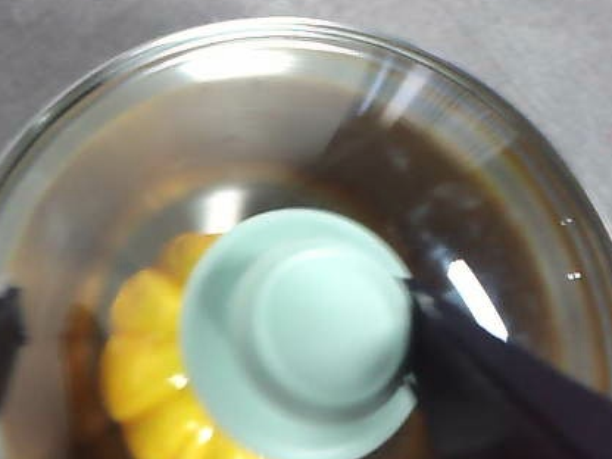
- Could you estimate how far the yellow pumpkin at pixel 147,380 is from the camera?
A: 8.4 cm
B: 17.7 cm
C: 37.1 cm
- B
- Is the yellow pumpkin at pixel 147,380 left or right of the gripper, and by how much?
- 1.7 cm left
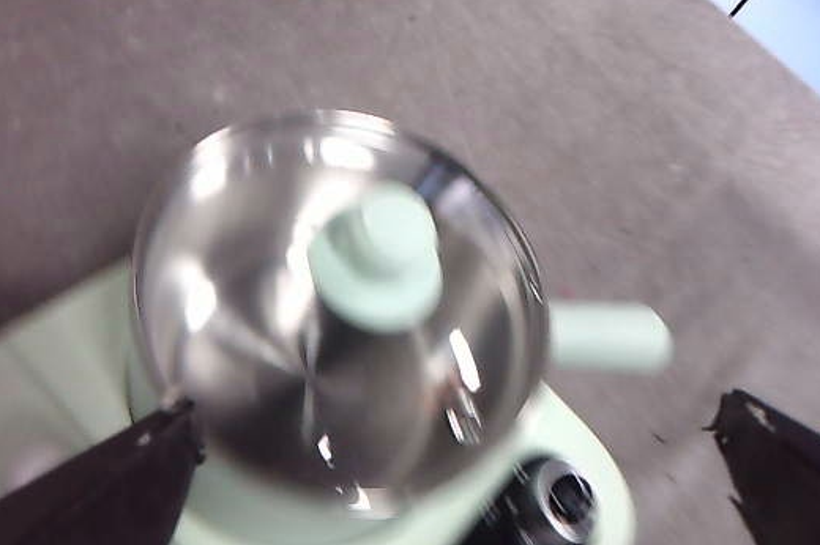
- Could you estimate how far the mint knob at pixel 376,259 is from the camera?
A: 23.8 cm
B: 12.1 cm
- A
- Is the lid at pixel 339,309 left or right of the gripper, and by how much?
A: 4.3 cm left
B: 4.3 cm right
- A
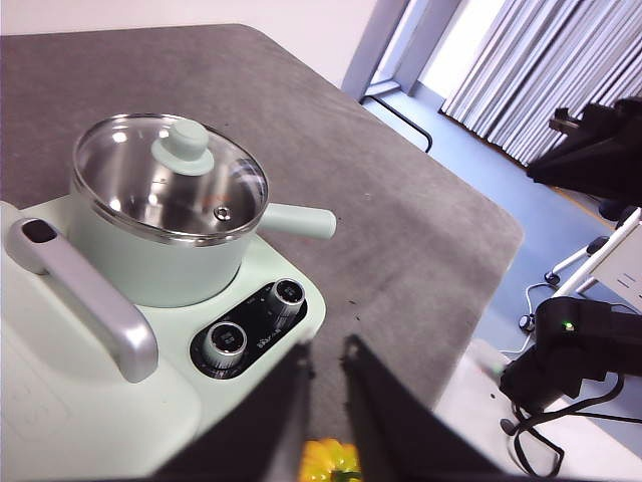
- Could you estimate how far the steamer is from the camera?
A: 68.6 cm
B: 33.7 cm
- B
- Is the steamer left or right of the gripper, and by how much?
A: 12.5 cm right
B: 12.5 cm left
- B
